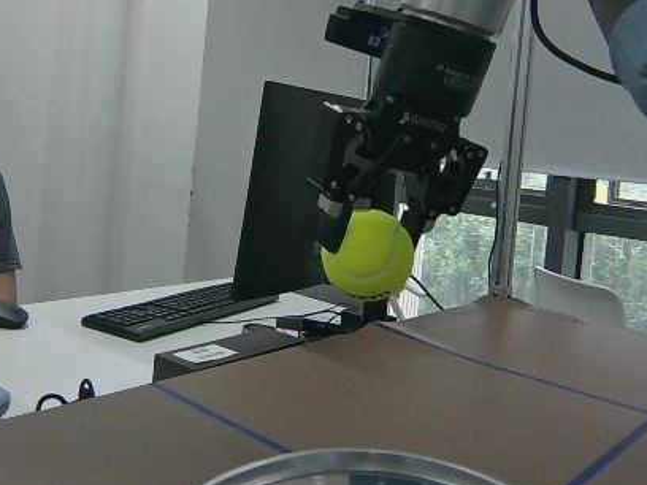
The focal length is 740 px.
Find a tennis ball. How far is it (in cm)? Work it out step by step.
Pixel: (370, 268)
Edges: (343, 291), (399, 224)
Apparent span = sqrt((399 - 343)**2 + (291 - 224)**2) = 87 px
Actual span ~ 6.2 cm
Depth = focal length * actual span / apparent span = 740 * 6.2 / 87 = 52.7 cm
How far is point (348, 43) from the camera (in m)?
0.57
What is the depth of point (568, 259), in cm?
265.9
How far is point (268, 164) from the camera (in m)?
1.04
